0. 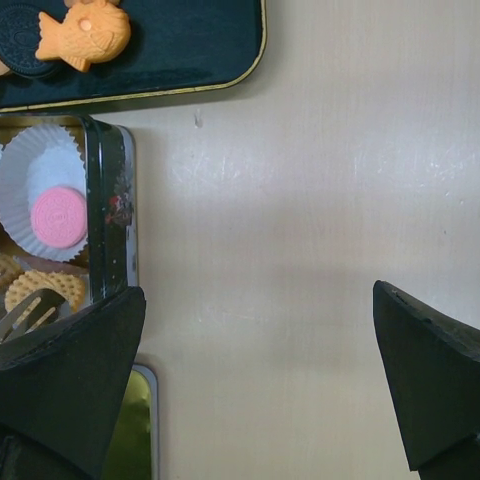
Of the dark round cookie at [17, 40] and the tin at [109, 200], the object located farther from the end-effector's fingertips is the dark round cookie.
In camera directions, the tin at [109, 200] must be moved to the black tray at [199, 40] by 2.1 inches right, 4.3 inches up and 0.6 inches forward.
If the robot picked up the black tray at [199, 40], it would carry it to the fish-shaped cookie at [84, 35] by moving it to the left in the frame.
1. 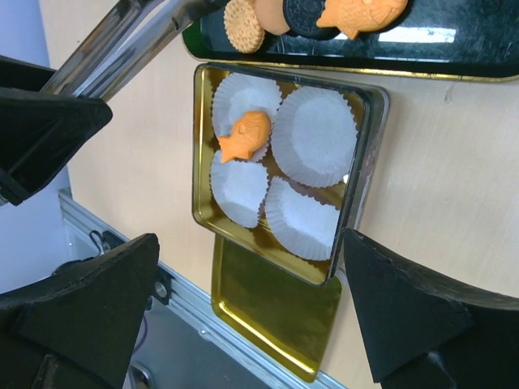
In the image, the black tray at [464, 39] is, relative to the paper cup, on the right.
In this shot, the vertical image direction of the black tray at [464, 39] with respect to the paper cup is up.
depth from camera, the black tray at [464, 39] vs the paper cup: closer
